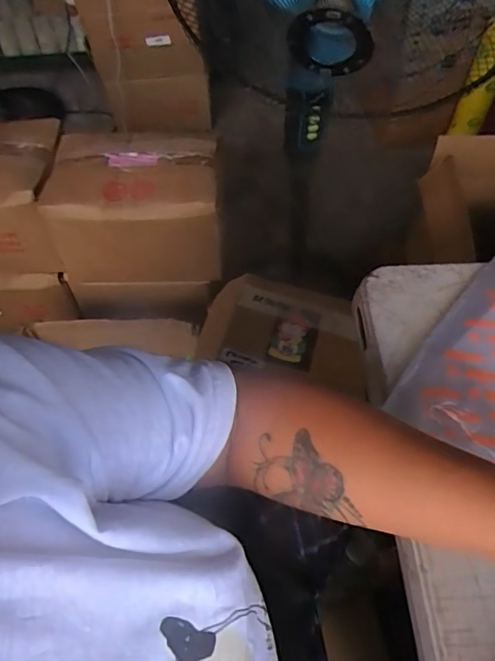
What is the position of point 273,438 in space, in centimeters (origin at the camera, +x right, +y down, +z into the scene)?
(1.7, 7.0, 31.8)

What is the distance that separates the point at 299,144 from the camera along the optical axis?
0.872 m

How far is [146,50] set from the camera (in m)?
1.674

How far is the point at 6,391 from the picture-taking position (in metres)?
0.227

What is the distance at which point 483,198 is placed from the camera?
107.5 centimetres

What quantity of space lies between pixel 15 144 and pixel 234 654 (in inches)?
44.91

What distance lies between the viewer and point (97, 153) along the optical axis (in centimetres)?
104.3

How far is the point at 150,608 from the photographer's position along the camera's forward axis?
22.6 cm

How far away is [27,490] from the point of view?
0.647ft

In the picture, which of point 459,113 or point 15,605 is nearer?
point 15,605

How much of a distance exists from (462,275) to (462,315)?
6.6 centimetres

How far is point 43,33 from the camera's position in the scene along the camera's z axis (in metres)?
1.883

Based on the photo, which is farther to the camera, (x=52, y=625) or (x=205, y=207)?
(x=205, y=207)

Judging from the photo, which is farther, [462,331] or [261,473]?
[462,331]

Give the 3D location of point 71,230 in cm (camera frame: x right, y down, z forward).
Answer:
(-37.7, -21.4, 103.9)

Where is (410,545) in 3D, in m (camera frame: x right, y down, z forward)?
(0.128, 0.168, 0.382)

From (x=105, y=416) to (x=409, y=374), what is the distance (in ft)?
0.933

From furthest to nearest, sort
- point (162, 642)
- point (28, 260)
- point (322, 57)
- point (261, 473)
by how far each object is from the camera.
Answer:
point (28, 260), point (322, 57), point (261, 473), point (162, 642)

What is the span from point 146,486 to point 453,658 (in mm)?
242

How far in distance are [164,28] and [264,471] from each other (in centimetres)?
160.3

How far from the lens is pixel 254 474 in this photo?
0.331 metres

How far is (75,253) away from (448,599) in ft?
3.294

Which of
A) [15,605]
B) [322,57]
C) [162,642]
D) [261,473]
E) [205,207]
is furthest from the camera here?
[205,207]
